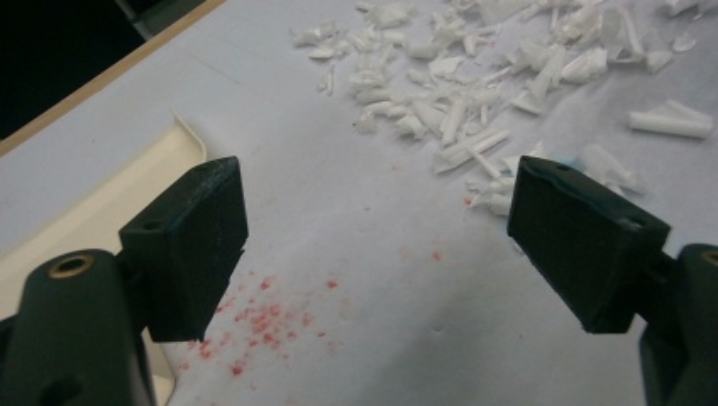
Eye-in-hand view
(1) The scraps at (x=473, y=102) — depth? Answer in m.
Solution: Approximately 0.190 metres.
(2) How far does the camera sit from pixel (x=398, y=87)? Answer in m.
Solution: It's 0.219 metres away.
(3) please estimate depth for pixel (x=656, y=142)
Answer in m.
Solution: 0.151 metres.
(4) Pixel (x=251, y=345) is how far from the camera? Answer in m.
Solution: The camera is 0.151 metres from pixel (x=251, y=345).
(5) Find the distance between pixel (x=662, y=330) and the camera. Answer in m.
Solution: Close to 0.066 metres.
